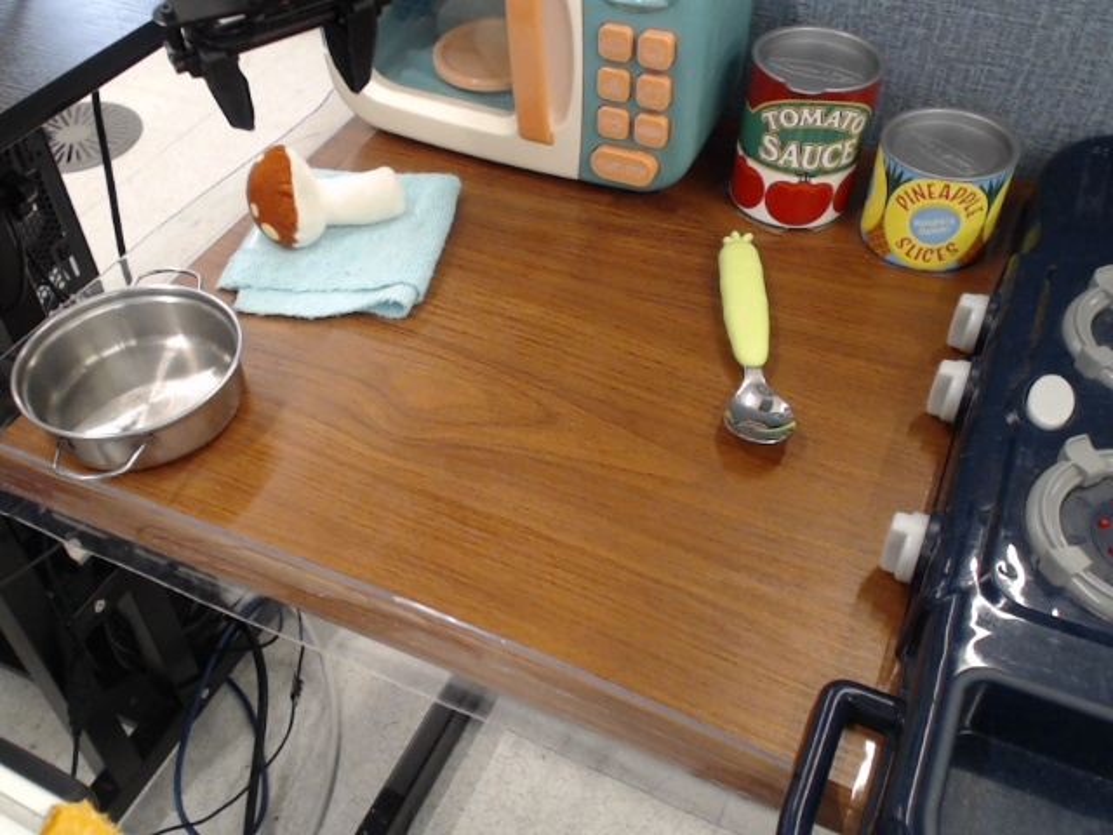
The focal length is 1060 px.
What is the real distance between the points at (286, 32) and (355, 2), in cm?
3.3
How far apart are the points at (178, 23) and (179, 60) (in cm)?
2.0
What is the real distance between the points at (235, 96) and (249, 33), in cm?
2.8
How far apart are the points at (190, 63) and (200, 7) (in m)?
0.026
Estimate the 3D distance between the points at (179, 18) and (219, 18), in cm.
1.6
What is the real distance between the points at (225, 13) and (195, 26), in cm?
1.8
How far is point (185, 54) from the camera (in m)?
0.450
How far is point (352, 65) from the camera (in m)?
0.494
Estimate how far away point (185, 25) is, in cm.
43.5
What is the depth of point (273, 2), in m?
0.443
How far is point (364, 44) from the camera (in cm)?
48.5
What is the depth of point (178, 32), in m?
0.441
